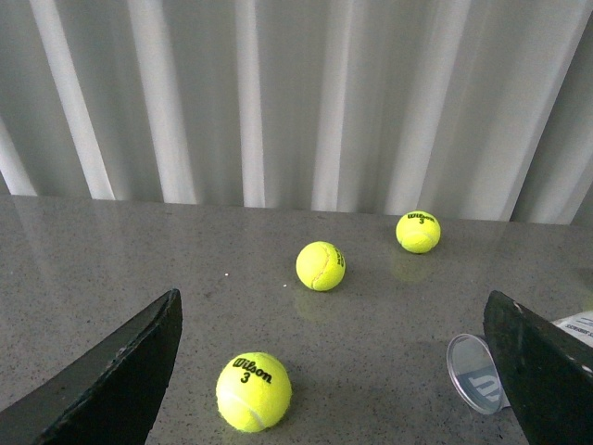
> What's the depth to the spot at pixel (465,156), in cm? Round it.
approx. 68 cm
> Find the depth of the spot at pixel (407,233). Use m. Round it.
approx. 0.59 m
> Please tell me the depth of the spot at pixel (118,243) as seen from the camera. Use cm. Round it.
approx. 59 cm
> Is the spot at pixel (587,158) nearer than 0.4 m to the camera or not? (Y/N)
N
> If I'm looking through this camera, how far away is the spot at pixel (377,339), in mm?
approx. 445 mm
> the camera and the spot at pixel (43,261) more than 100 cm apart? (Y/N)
N
